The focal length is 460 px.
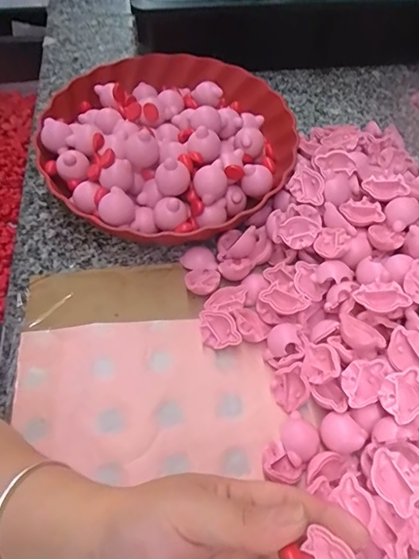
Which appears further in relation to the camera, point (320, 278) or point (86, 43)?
point (86, 43)

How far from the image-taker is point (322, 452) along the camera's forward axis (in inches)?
12.06

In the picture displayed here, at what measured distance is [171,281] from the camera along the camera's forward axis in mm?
388

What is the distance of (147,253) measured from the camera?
1.336ft

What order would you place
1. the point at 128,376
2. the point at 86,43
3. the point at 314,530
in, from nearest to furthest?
the point at 314,530, the point at 128,376, the point at 86,43

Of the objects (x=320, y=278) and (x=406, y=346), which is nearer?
(x=406, y=346)

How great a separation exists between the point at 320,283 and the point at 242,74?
0.848 ft

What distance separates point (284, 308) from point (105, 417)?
0.154m

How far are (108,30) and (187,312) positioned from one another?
410mm

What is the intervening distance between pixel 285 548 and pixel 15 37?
0.870 metres

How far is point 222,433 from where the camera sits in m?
0.324

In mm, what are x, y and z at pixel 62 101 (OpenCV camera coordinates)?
(-142, -172, 437)

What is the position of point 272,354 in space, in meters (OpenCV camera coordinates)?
(0.047, 0.056, 0.342)

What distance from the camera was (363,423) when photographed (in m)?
0.303

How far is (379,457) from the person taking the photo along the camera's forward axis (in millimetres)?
280

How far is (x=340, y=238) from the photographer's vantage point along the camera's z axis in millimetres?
357

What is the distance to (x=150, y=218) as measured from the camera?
381 millimetres

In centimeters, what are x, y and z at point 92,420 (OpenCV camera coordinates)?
(-8.2, 9.9, 32.4)

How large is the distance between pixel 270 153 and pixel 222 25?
15.7cm

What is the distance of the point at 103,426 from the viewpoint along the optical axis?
322 millimetres

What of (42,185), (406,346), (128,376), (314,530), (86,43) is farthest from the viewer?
(86,43)

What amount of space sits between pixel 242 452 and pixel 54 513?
0.421 feet

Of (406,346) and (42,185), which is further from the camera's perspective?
(42,185)
